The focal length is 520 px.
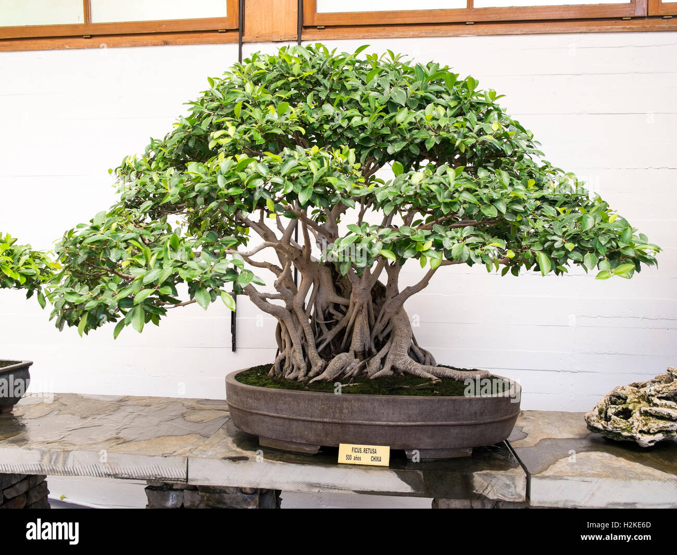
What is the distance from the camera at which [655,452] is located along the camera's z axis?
4.99 ft

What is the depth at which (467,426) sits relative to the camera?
138cm

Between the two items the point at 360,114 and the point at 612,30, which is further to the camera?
the point at 612,30

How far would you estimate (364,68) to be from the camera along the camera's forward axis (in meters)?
1.48

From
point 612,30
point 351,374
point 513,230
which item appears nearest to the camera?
point 513,230

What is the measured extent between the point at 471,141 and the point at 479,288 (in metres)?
1.26

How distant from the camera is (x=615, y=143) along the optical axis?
2379 millimetres

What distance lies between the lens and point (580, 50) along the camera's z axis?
239 centimetres

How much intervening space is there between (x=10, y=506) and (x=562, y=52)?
2.89 metres

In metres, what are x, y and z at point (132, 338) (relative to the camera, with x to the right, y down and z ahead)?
(-1.04, 0.31, 2.65)

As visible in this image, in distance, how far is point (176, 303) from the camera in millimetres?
1277

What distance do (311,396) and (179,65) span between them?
197 cm

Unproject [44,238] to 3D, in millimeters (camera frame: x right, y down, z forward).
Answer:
(-1512, -200, 2691)

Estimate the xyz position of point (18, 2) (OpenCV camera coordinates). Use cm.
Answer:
(-168, -144, 276)

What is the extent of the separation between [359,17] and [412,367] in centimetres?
176

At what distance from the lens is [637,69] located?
2.36 metres

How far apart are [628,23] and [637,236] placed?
162cm

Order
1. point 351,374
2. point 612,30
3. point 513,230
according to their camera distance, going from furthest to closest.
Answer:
point 612,30 > point 351,374 > point 513,230

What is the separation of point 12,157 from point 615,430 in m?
2.98

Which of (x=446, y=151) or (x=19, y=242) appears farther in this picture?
(x=19, y=242)

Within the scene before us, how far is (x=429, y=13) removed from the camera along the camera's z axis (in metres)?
2.47

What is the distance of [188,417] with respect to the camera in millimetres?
1871

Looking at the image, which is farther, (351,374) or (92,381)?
(92,381)
